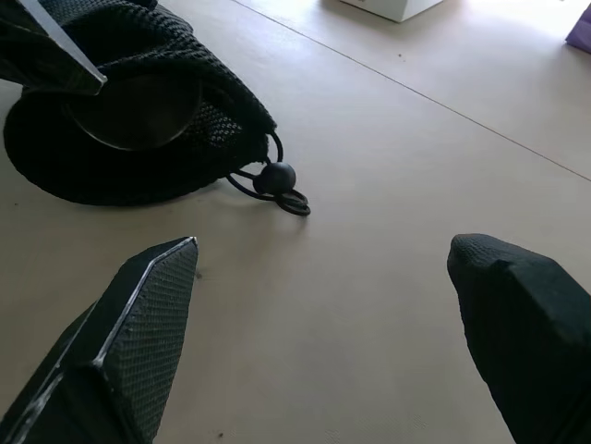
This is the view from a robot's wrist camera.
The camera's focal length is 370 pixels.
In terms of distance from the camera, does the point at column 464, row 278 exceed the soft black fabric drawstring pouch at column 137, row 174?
No

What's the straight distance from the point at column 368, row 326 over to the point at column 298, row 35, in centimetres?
25.2

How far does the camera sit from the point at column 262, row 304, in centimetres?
13.5

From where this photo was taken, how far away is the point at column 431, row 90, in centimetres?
26.2

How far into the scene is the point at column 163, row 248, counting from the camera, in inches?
3.3

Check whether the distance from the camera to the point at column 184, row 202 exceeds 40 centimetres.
No

